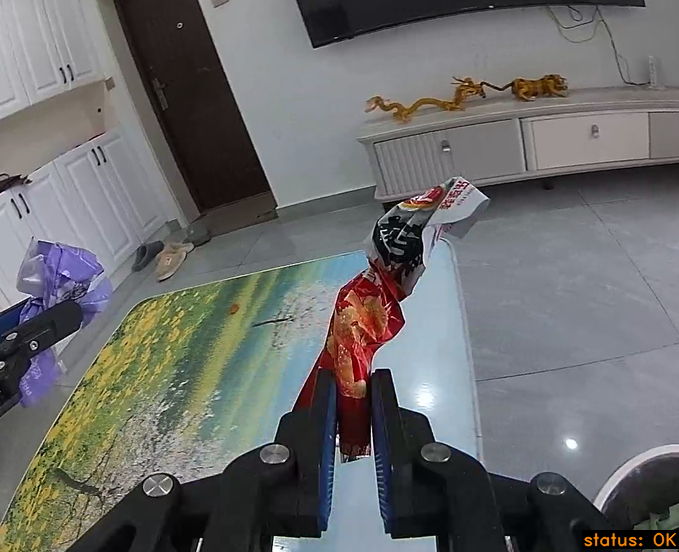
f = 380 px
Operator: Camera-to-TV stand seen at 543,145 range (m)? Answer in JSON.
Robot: {"answer_m": 1.30}
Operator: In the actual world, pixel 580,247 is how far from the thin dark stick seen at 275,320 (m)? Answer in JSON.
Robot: {"answer_m": 1.12}
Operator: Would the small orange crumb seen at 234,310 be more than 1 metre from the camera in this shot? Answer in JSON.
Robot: {"answer": false}
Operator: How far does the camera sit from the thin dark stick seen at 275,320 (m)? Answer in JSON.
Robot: {"answer_m": 0.47}
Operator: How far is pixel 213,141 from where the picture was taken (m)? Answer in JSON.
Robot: {"answer_m": 2.54}
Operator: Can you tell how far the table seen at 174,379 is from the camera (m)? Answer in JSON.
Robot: {"answer_m": 0.44}
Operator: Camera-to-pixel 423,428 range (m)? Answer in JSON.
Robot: {"answer_m": 0.09}
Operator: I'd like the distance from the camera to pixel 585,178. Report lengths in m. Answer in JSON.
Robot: {"answer_m": 1.48}
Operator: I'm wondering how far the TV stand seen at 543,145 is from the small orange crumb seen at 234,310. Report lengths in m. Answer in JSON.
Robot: {"answer_m": 1.37}
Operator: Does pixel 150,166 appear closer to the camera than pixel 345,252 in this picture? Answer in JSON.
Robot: {"answer": false}
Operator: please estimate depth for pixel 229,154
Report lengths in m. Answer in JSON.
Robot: {"answer_m": 2.57}
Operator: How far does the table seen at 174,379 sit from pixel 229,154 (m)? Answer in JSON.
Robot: {"answer_m": 2.43}
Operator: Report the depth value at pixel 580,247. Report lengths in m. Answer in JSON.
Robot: {"answer_m": 1.11}
